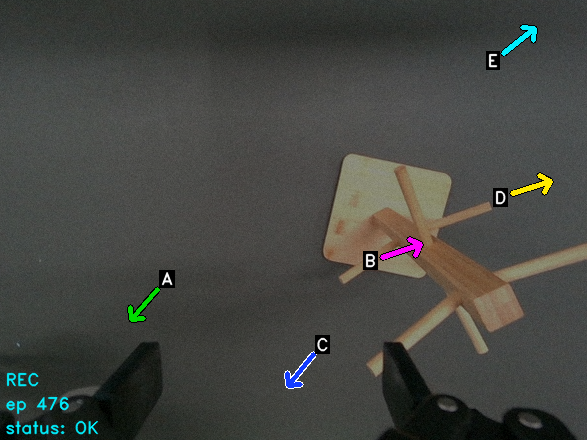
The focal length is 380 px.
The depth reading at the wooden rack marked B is 14.3 inches.
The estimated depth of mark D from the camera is 22.2 inches.
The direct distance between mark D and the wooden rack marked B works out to 13.4 inches.
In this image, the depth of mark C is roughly 24.5 inches.
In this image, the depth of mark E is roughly 20.9 inches.
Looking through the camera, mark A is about 23.8 inches away.
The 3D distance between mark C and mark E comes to 25.6 inches.
